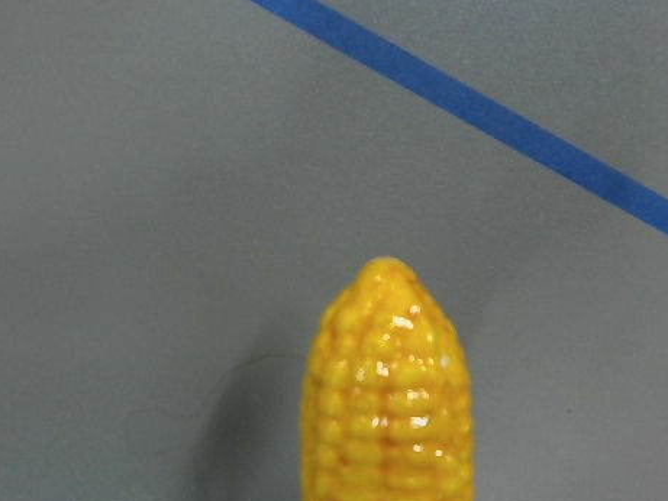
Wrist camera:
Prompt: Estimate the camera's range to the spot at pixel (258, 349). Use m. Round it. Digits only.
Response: 0.22

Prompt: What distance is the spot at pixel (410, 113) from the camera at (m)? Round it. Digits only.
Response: 0.21

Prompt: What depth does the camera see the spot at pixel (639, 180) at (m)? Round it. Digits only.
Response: 0.22

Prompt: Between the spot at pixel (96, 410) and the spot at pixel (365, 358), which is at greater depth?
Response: spot at pixel (96, 410)

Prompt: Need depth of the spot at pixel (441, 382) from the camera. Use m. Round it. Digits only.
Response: 0.13

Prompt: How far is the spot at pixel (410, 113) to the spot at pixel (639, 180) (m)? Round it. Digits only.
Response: 0.08

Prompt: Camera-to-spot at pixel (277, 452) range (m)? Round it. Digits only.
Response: 0.23

